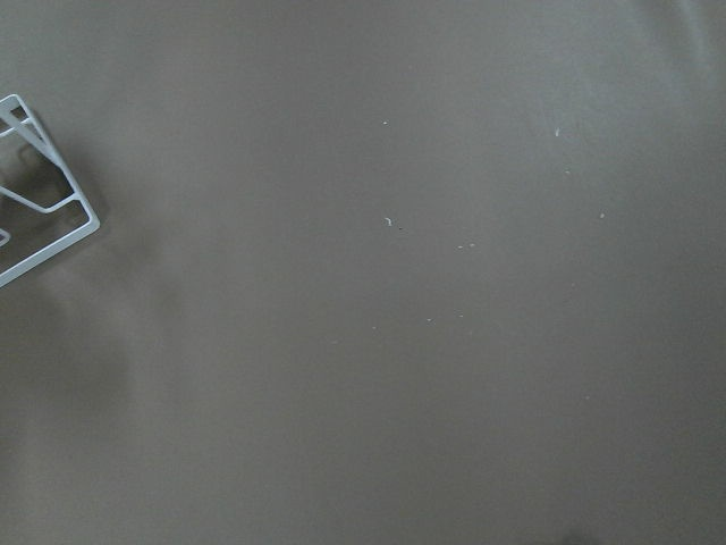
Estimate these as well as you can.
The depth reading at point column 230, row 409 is thirty-nine centimetres.
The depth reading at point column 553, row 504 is thirty-eight centimetres.
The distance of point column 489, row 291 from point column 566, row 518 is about seventeen centimetres.
